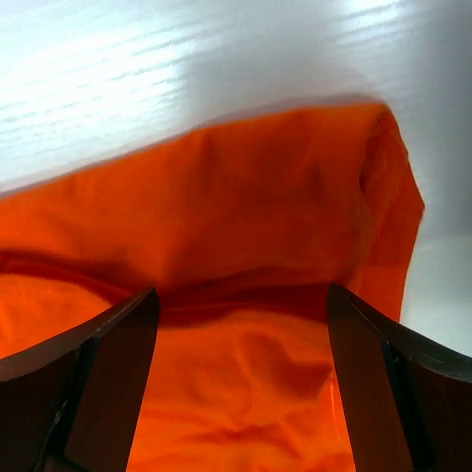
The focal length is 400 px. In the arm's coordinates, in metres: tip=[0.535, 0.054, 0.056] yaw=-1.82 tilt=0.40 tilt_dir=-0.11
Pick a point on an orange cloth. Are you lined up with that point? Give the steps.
Orange cloth: pixel (237, 217)
Going straight down, the gripper lands at: (244, 277)
Offset right in the image ≈ -0.001 m
Offset up in the image ≈ 0.025 m
Image right, in the arm's axes = (cos(yaw), sin(yaw)) = (cos(-1.82), sin(-1.82)) = (-0.247, -0.969)
Image up, in the arm's axes = (-sin(yaw), cos(yaw)) = (0.969, -0.247)
Move = offset right × image right + offset up × image up = -0.001 × (-0.247, -0.969) + 0.025 × (0.969, -0.247) = (0.024, -0.005) m
New position = tip + move = (0.535, 0.054) + (0.024, -0.005) = (0.559, 0.049) m
Distance to move = √(0.024² + (-0.005)²) = 0.025 m
Lined up (within 0.02 m)? 0.025 ≥ 0.02, so no
